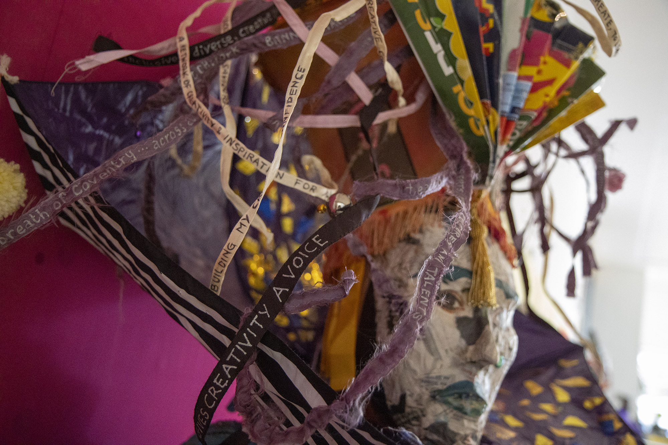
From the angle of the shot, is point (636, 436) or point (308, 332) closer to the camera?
point (308, 332)

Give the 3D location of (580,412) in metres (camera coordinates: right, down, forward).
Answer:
(0.39, 0.30, 0.66)

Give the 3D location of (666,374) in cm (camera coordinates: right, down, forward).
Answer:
(156, 71, 197)

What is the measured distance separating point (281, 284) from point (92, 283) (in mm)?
319

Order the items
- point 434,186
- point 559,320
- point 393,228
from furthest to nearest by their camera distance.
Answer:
point 559,320 → point 393,228 → point 434,186

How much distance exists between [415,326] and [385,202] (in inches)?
7.1

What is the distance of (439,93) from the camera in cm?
46

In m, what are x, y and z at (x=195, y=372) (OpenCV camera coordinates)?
(-0.20, 0.22, 0.62)

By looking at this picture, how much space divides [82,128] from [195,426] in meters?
0.33

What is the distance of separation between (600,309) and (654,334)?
246 mm

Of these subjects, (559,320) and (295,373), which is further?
(559,320)

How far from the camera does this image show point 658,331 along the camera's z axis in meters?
2.04

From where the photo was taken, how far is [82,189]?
0.38 m

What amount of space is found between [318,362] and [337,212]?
0.18 metres

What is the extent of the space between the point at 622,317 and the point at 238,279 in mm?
2222

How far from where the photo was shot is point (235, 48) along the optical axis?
454 mm

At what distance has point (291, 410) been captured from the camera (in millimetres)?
356

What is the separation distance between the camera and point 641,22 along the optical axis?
1212 mm

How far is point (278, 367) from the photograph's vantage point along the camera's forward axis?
0.34 meters

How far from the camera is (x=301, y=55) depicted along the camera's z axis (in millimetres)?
371

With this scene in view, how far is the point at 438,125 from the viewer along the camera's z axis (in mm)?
492

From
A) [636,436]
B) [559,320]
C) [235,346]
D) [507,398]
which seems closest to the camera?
[235,346]

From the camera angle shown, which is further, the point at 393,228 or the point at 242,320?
the point at 393,228
